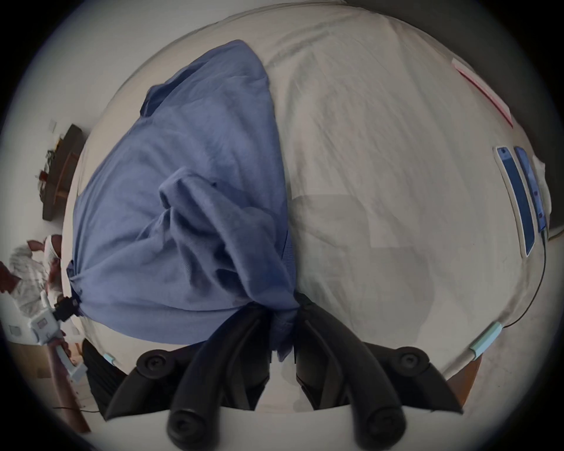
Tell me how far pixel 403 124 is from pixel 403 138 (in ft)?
0.059

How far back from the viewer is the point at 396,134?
0.384 ft

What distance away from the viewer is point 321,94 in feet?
0.449

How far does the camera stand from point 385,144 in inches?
4.68

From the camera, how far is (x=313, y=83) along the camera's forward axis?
0.460 ft

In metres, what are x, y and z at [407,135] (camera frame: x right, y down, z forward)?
(0.119, -0.086, 0.114)

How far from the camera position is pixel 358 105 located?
0.421ft

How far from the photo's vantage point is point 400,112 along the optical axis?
0.116 meters

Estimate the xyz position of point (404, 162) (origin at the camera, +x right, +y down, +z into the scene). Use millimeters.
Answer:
(107, -55, 113)

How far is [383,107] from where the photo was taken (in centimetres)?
12.1

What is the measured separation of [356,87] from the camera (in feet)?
0.425

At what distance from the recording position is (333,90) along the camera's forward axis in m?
0.135

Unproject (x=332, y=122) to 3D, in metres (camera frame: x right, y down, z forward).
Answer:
(0.047, -0.096, 0.132)
